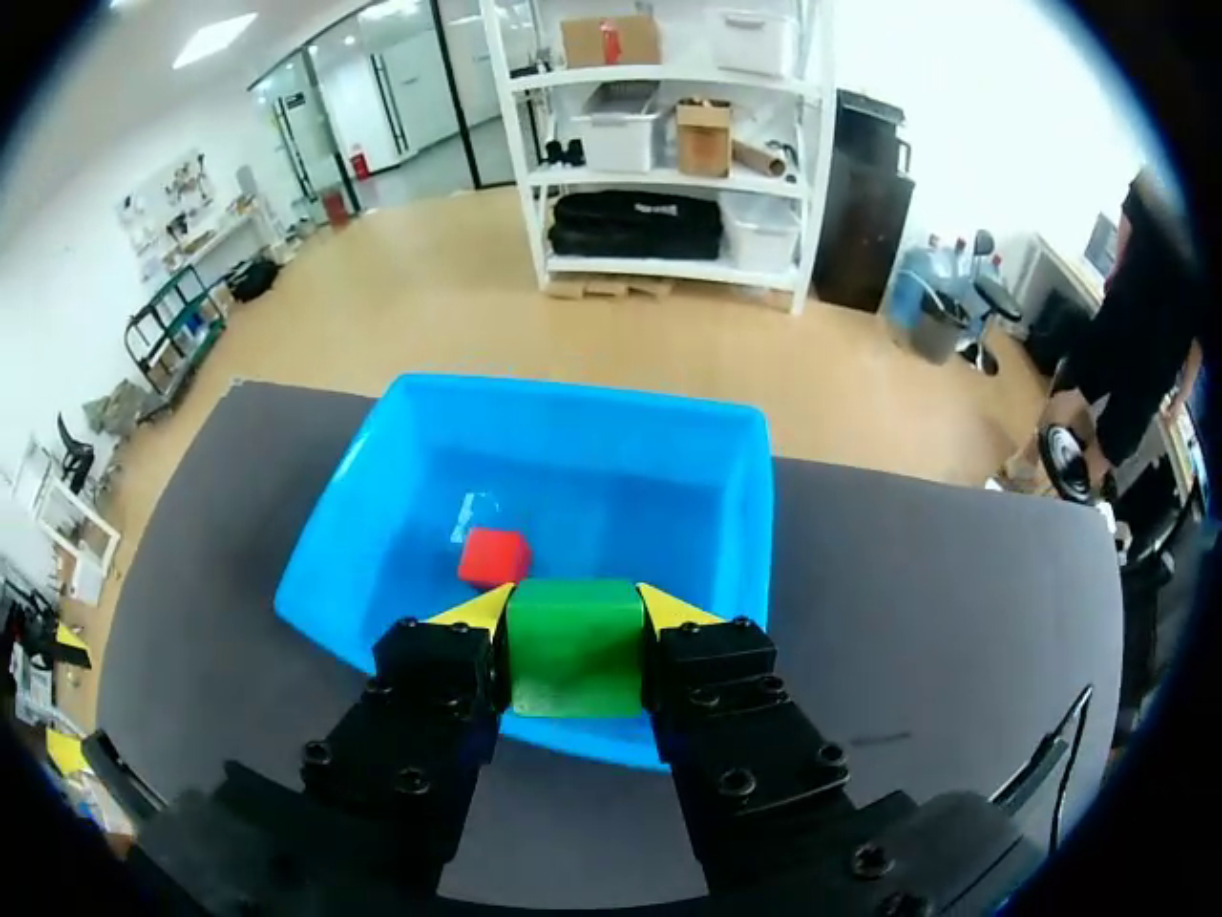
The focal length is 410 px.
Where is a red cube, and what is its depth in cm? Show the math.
Pixel: (493, 554)
Endpoints: (462, 555), (529, 563)
Span in the image = sqrt((529 - 462)^2 + (563 - 555)^2) = 67 px
True span ≈ 3.6 cm
Distance = focal length * true span / span in the image = 410 * 3.6 / 67 = 22.0 cm
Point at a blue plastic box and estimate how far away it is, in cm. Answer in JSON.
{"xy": [625, 486], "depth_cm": 25.7}
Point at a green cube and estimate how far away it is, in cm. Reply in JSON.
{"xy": [575, 635], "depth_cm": 9.3}
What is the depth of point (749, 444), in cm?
19.5
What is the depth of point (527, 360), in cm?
145.3
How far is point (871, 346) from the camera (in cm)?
132.9
